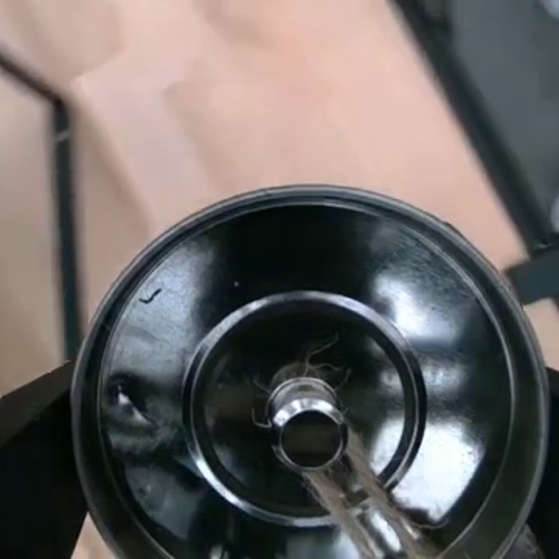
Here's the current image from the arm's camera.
<question>How far do the arm's fingertips sit from the silver holder at (308, 381)? Round it.</question>
<answer>Approximately 3 centimetres</answer>
